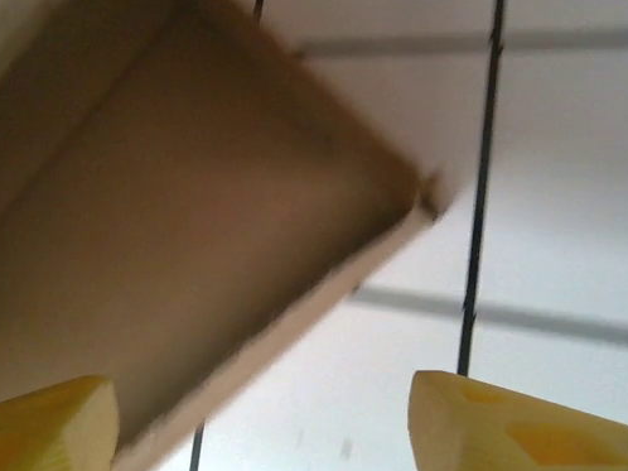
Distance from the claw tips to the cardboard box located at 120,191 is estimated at 17.1 centimetres.
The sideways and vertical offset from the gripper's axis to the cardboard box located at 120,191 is 6.6 centimetres left and 2.6 centimetres down.
